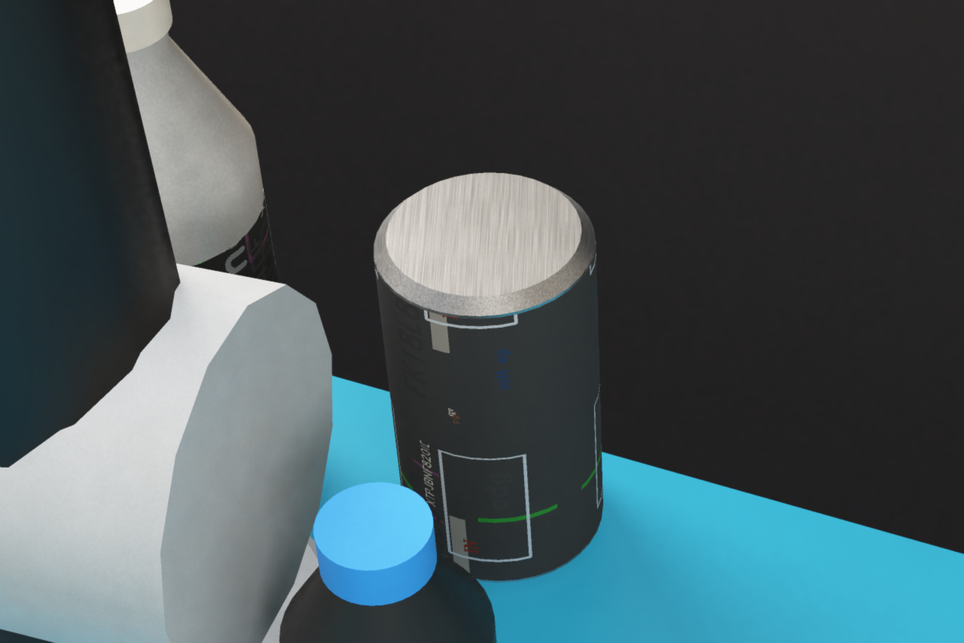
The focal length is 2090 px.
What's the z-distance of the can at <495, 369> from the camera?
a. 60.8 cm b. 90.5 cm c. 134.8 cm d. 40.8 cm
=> a
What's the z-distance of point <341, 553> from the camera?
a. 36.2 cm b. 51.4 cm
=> b
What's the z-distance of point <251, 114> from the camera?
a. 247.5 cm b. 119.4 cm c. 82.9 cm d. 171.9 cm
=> b
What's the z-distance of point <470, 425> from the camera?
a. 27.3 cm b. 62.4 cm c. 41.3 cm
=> b
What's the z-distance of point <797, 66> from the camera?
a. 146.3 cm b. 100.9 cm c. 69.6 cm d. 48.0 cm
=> b
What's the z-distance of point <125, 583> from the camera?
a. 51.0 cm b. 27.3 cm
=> a
